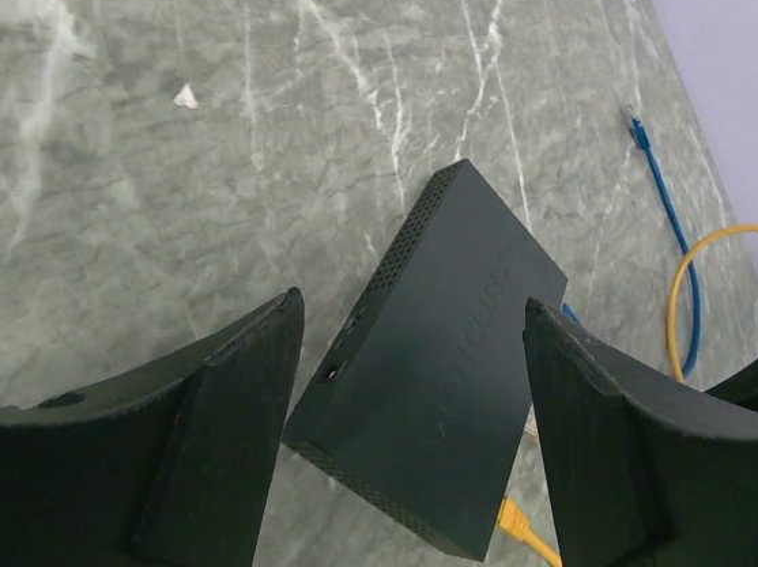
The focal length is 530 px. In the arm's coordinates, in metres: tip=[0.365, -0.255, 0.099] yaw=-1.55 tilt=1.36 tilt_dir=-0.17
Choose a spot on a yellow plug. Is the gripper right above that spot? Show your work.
Yellow plug: at (515, 525)
Going straight down, the gripper lands at: (274, 350)
Error right in the image ≈ 0.127 m
Error up in the image ≈ -0.067 m
Image right, in the arm's axes = (cos(yaw), sin(yaw)) = (cos(-1.55), sin(-1.55)) = (0.021, -1.000)
Image up, in the arm's axes = (-sin(yaw), cos(yaw)) = (1.000, 0.021)
Move = error right × image right + error up × image up = 0.127 × (0.021, -1.000) + (-0.067) × (1.000, 0.021) = (-0.064, -0.128) m
Target = tip + move = (0.365, -0.255) + (-0.064, -0.128) = (0.301, -0.383) m
Distance to move = √((-0.064)² + (-0.128)²) = 0.143 m
Lined up (within 0.02 m)? 0.143 ≥ 0.02, so no
